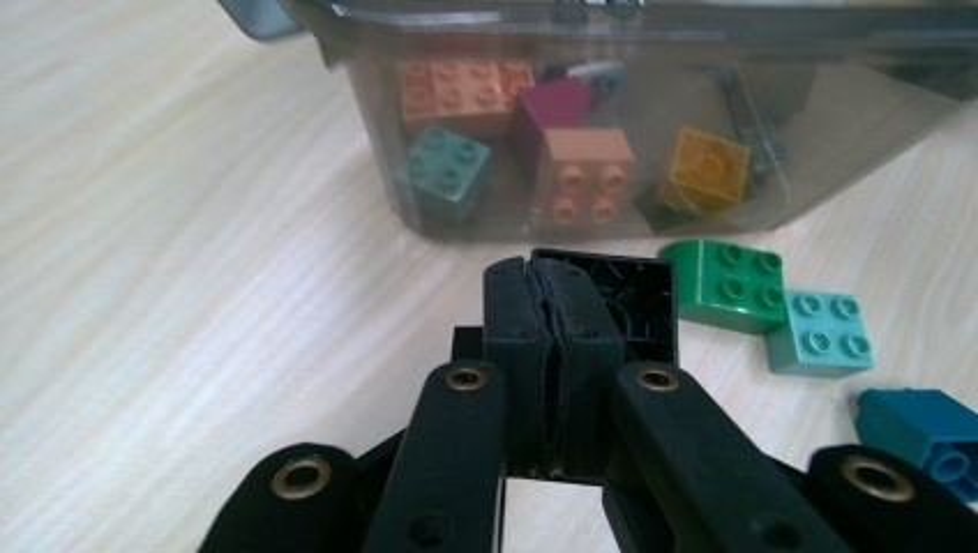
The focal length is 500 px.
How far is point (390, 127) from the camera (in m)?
0.15
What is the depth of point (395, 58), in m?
0.11
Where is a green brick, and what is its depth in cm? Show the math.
Location: (727, 275)
Edge pixels: (715, 326), (731, 245)
Apparent size = sqrt((731 - 715)^2 + (326 - 245)^2) = 83 px
Physical size ≈ 3.6 cm
Distance = focal length * physical size / apparent size = 500 * 3.6 / 83 = 21.7 cm
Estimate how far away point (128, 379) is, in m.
0.19
